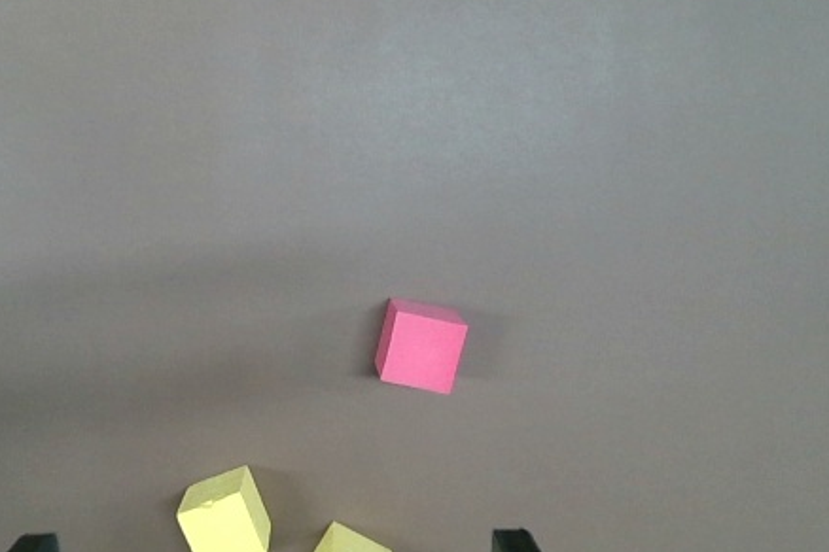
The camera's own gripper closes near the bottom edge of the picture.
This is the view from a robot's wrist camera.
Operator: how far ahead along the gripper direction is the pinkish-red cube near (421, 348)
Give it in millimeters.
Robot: Looks like 423 millimeters.
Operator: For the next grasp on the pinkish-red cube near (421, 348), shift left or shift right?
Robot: From what I can see, right.
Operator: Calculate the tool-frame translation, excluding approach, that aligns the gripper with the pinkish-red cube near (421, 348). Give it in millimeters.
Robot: Move the gripper 91 millimeters to the right and 47 millimeters down.
